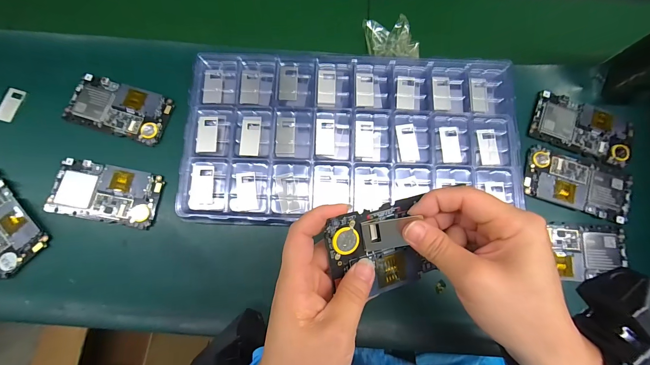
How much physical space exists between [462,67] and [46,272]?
54.9 centimetres

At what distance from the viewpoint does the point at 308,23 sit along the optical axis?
2.277ft

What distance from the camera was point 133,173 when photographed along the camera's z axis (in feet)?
1.11

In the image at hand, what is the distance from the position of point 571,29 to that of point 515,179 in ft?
2.17

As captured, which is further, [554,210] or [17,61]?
[17,61]

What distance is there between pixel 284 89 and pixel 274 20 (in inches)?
16.26

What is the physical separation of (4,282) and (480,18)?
3.817ft

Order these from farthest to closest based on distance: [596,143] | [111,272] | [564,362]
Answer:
[596,143]
[111,272]
[564,362]

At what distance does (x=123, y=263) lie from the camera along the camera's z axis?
12.79 inches

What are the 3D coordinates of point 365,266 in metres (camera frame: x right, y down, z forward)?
(0.029, 0.059, 0.200)

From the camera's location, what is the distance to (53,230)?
33.2cm

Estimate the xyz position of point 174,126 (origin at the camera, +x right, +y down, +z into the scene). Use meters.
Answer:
(-0.191, -0.071, 0.359)

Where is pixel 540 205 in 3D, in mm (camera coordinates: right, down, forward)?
(260, 28, 340)

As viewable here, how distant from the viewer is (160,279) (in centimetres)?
32.2

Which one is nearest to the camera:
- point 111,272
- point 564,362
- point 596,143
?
point 564,362

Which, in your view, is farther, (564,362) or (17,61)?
(17,61)

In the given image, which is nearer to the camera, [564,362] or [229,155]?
[564,362]

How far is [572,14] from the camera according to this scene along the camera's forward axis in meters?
0.69

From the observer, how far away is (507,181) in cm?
32.7

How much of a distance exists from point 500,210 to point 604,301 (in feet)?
0.27

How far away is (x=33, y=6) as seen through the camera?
42.6 centimetres

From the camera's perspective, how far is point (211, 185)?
32.4 centimetres

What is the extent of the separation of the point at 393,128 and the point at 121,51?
0.38 meters
